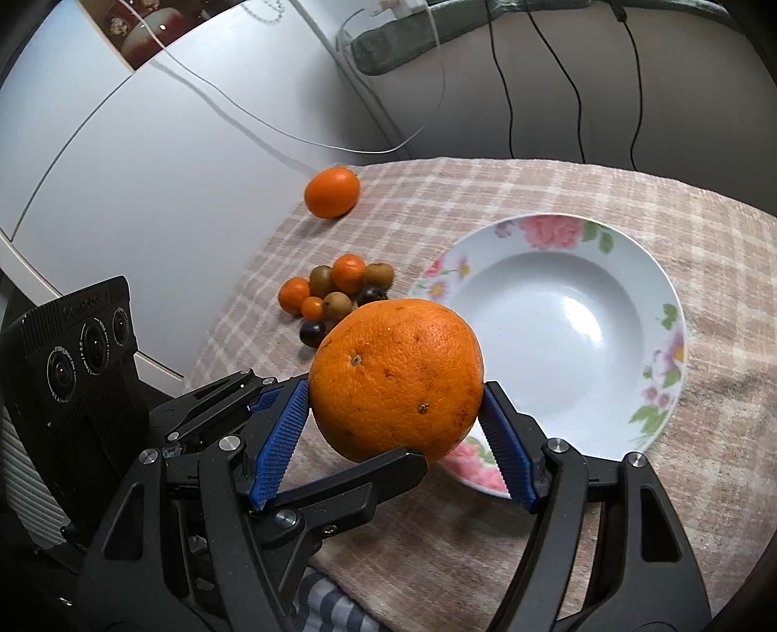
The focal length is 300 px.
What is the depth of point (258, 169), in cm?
42.2
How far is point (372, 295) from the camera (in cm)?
24.5
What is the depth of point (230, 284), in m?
0.448
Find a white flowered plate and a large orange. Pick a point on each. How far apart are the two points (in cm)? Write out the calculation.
White flowered plate: pixel (576, 319), depth: about 16.3 cm
Large orange: pixel (397, 374), depth: about 9.8 cm
Difference across the image: about 11.5 cm
Depth difference = 16.3 - 9.8 = 6.5 cm
Straight-line distance = sqrt(difference across the image^2 + depth difference^2) = sqrt(11.5^2 + 6.5^2) = 13.2 cm
